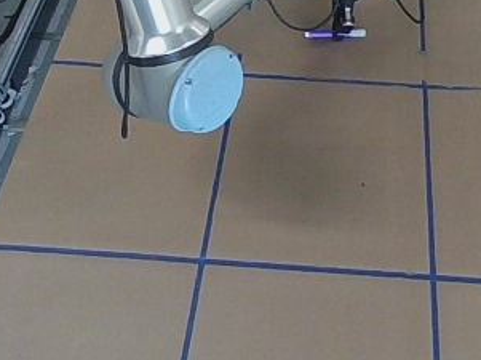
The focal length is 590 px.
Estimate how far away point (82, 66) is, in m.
1.28
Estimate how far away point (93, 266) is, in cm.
101.8
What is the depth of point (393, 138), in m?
1.16
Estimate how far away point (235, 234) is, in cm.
105.2
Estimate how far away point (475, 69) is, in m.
1.26
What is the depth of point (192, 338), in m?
0.95
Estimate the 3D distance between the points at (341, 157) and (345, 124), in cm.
7.6
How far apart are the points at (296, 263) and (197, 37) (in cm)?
47.2
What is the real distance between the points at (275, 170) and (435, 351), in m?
0.42
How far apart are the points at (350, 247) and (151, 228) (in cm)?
35.8
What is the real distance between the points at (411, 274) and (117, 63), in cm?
59.4
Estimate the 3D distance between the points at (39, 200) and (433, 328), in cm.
73.7
